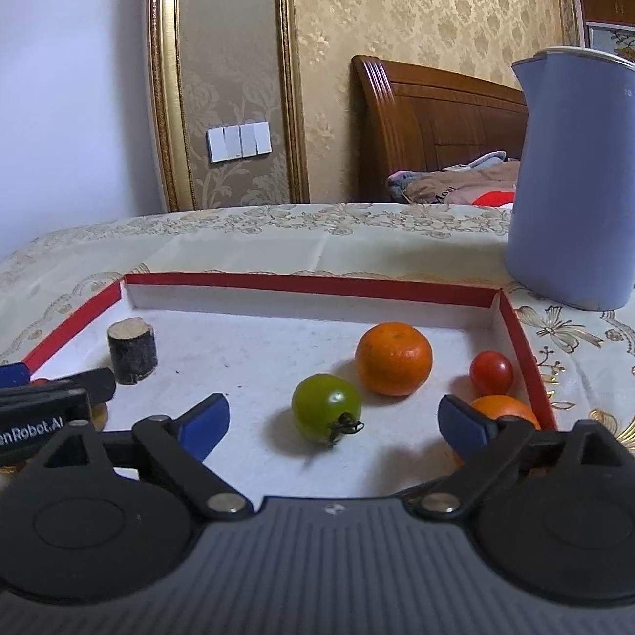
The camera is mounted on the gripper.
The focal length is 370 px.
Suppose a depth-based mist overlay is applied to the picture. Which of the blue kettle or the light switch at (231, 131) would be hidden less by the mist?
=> The blue kettle.
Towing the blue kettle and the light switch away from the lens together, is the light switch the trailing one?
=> No.
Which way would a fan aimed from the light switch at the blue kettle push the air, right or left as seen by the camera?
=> Right.
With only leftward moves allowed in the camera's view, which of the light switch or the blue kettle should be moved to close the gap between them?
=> The blue kettle.
